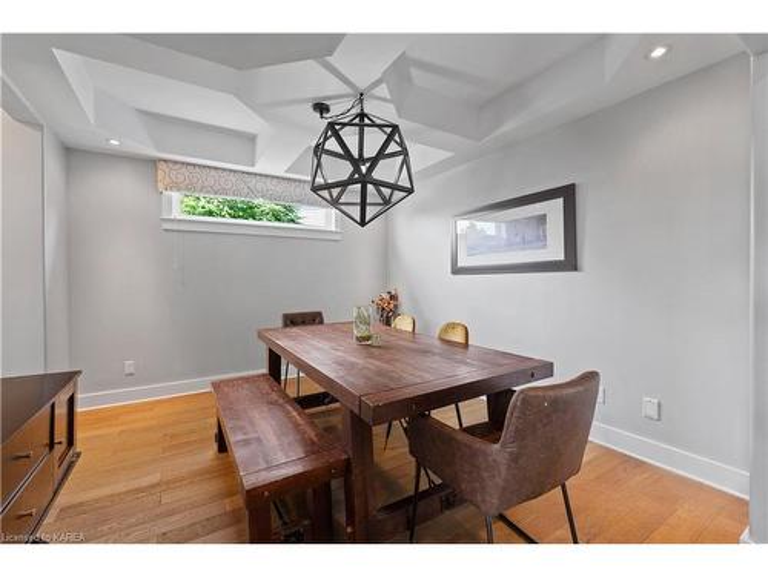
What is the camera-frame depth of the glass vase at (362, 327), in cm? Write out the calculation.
Edges: (361, 305), (363, 344)
True span across the line of sight ≈ 24.9 cm
Apparent span = √((363 − 361)² + (344 − 305)²) = 39 px
Focal length ≈ 320 px
Depth = focal length × true span / apparent span = 320 × 24.9 / 39 = 204.3 cm
